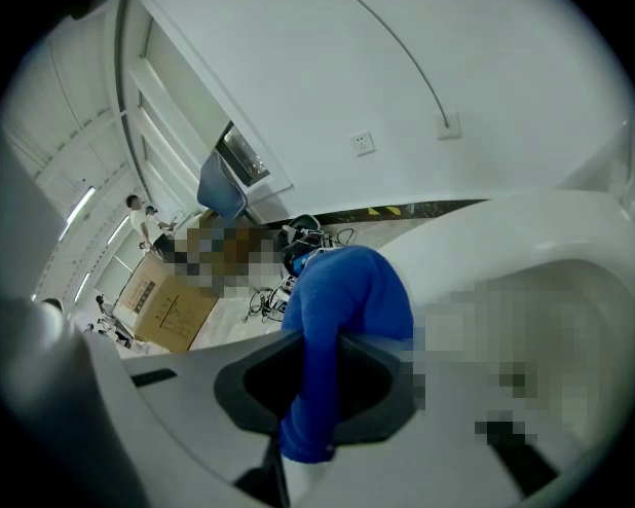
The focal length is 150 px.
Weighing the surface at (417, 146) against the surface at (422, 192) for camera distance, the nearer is the surface at (417, 146).
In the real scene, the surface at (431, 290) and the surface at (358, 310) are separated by 6 cm, point to point.
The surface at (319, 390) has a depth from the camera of 8 cm.
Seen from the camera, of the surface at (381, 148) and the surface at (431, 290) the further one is the surface at (381, 148).
